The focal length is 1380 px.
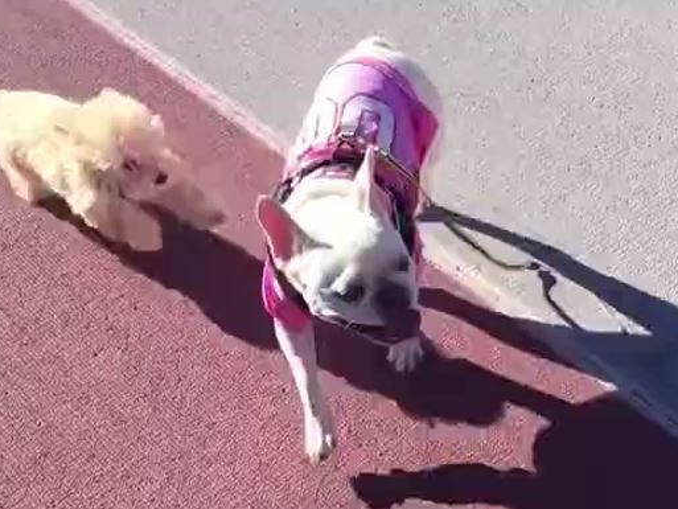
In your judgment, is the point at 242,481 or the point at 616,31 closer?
the point at 242,481

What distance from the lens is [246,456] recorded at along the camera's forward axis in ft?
9.42

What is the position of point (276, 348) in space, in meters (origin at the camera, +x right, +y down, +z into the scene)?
(-0.14, 0.21, 3.05)

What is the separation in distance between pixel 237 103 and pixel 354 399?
1.01 m

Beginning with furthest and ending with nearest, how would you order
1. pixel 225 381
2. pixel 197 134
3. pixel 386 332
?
pixel 197 134 → pixel 225 381 → pixel 386 332

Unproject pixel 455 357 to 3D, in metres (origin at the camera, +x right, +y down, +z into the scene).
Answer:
(0.25, 0.23, 3.04)

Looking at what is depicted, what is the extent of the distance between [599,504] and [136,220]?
1207mm

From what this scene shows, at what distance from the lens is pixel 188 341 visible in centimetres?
308

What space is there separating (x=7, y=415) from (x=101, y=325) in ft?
0.99

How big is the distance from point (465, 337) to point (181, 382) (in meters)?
0.63

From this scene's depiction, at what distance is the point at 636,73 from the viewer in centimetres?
368

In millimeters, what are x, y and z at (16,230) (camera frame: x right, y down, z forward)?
(-771, -57, 3308)

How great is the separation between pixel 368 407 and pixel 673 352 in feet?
2.24

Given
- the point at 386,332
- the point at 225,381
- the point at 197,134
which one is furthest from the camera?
the point at 197,134

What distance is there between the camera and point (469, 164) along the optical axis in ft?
11.3

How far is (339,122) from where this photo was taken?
273 cm

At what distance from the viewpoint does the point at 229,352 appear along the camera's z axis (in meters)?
3.06

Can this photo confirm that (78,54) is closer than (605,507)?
No

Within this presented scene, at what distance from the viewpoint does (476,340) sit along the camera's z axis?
10.0ft

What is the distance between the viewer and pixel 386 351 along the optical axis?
3.03 m

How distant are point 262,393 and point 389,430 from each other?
29 centimetres

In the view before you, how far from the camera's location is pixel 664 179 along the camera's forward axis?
340cm

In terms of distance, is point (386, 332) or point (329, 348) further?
point (329, 348)
